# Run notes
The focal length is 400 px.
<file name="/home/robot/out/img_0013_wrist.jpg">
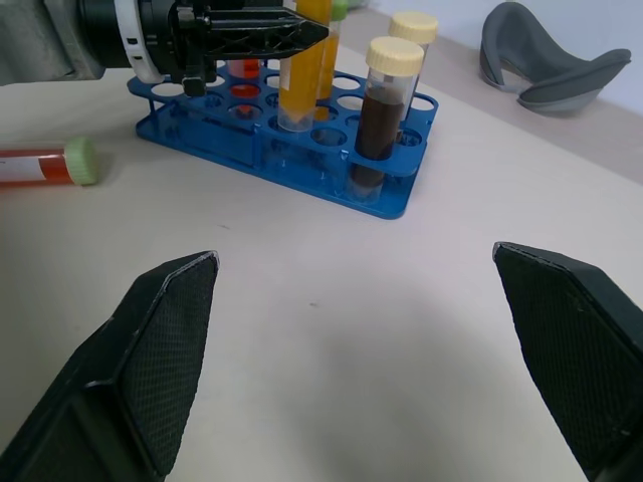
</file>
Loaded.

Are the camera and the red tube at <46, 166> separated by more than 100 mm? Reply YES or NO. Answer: YES
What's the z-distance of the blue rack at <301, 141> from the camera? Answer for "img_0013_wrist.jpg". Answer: It's 291 mm away.
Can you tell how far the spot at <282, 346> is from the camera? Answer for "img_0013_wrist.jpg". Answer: 220 mm or so.
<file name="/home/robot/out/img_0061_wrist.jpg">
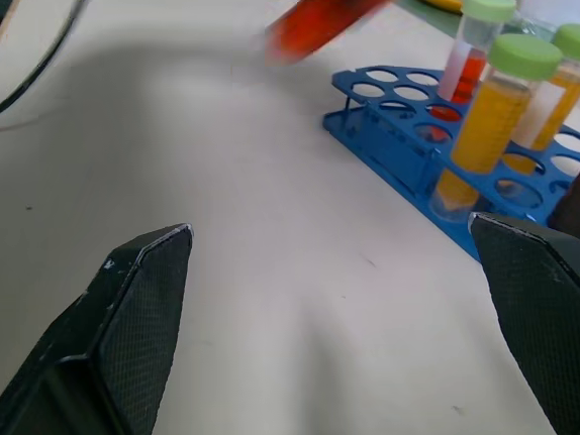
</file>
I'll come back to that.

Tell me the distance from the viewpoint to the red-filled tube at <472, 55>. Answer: 294 mm from the camera.
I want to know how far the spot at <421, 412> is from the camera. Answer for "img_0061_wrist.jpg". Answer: 175 mm from the camera.
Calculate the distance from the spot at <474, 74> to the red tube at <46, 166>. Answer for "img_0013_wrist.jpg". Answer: About 527 mm.
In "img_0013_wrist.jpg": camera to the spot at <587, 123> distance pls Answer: Roughly 488 mm.
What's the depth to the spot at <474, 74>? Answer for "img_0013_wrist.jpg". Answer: About 556 mm from the camera.
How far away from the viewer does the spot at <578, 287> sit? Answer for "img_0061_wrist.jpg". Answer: 65 mm or so.
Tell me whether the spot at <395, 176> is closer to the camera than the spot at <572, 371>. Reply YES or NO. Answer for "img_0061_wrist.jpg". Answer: NO
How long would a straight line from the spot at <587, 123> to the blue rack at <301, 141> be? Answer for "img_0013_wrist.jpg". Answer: 402 mm
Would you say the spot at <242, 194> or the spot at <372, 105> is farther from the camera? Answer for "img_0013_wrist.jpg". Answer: That would be the spot at <242, 194>.
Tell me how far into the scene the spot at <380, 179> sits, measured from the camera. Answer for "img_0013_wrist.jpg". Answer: Around 296 mm.
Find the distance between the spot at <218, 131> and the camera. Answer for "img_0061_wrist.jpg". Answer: About 322 mm.
